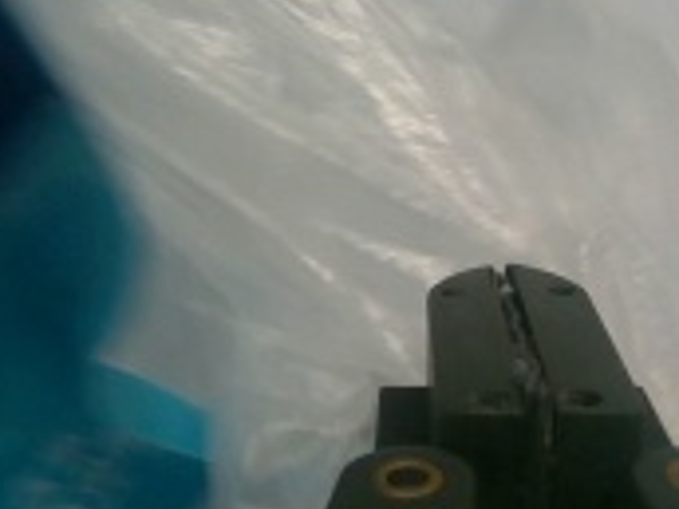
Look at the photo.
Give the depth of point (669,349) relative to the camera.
11.0 centimeters

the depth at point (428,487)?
6.9 centimeters

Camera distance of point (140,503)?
10.9 centimeters

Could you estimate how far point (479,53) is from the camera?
17.0 centimeters

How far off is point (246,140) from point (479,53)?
4.9 centimeters

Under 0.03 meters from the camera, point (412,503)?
No

